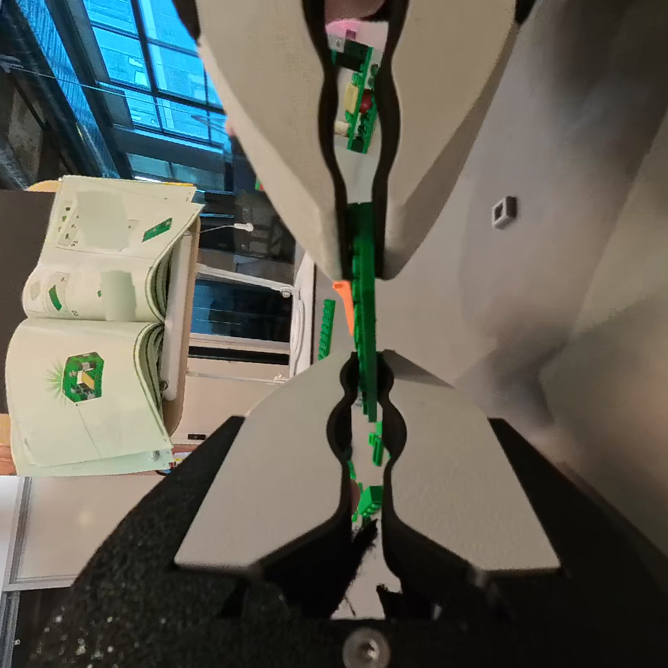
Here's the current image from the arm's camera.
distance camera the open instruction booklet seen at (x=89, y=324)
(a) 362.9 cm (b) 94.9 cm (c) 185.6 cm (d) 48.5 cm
d
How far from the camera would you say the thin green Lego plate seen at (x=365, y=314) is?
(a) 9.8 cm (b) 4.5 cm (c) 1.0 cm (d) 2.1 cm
a
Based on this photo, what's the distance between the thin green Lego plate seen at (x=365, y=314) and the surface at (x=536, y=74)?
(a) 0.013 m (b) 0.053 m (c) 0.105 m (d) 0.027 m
c
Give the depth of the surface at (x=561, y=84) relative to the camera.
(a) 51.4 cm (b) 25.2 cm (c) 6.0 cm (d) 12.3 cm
d
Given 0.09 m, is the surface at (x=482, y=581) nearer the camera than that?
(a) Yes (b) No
a
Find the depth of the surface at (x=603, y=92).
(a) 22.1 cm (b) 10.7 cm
b
